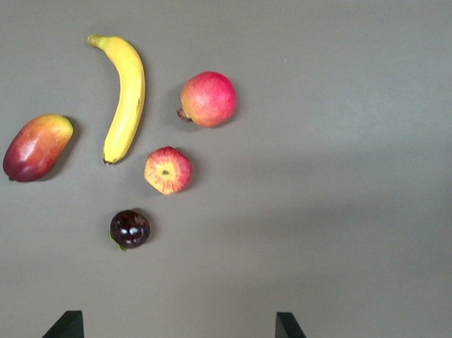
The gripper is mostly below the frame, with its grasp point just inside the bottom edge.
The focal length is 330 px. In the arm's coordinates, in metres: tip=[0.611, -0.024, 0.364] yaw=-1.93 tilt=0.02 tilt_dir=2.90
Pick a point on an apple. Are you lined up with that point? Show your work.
Apple: at (167, 170)
Where the gripper would land: (193, 219)
Offset right in the picture ≈ -0.032 m
Offset up in the picture ≈ 0.080 m
Picture right, in the arm's axes = (cos(yaw), sin(yaw)) = (cos(-1.93), sin(-1.93)) = (-0.352, -0.936)
Picture up, in the arm's axes = (-sin(yaw), cos(yaw)) = (0.936, -0.352)
Move = offset right × picture right + offset up × picture up = -0.032 × (-0.352, -0.936) + 0.080 × (0.936, -0.352) = (0.086, 0.002) m
Goal = tip + move = (0.611, -0.024) + (0.086, 0.002) = (0.697, -0.022) m
Length of the move = √(0.086² + 0.002²) = 0.086 m
Lined up (within 0.02 m)? 0.086 ≥ 0.02, so no
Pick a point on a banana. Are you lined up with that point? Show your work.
Banana: at (124, 97)
Where the gripper would land: (193, 219)
Offset right in the picture ≈ -0.093 m
Offset up in the picture ≈ 0.186 m
Picture right, in the arm's axes = (cos(yaw), sin(yaw)) = (cos(-1.93), sin(-1.93)) = (-0.352, -0.936)
Picture up, in the arm's axes = (-sin(yaw), cos(yaw)) = (0.936, -0.352)
Move = offset right × picture right + offset up × picture up = -0.093 × (-0.352, -0.936) + 0.186 × (0.936, -0.352) = (0.207, 0.022) m
Goal = tip + move = (0.611, -0.024) + (0.207, 0.022) = (0.818, -0.002) m
Length of the move = √(0.207² + 0.022²) = 0.208 m
Lined up (within 0.02 m)? 0.208 ≥ 0.02, so no
